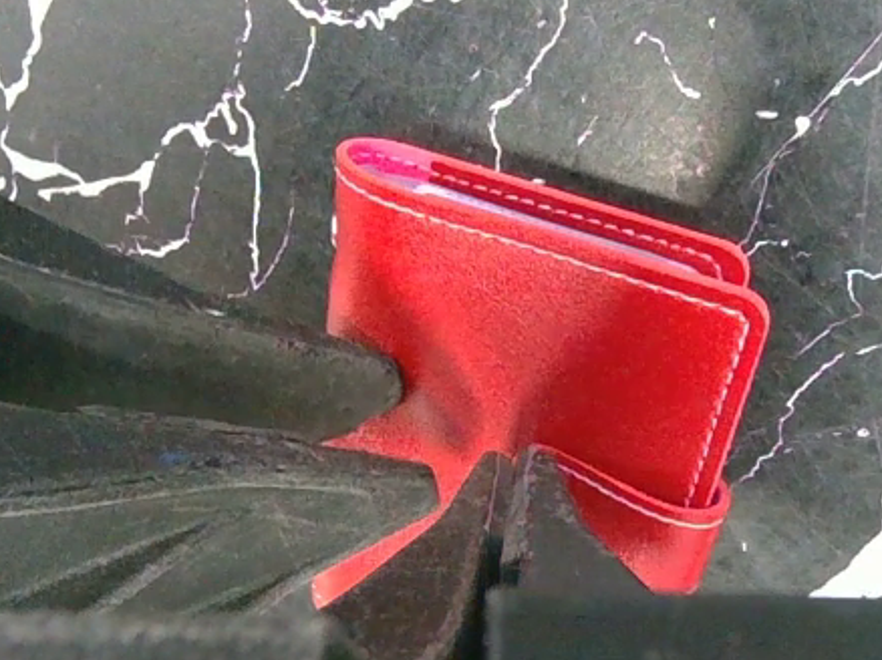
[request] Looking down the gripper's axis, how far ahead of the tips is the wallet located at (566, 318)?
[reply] Roughly 0.6 inches.
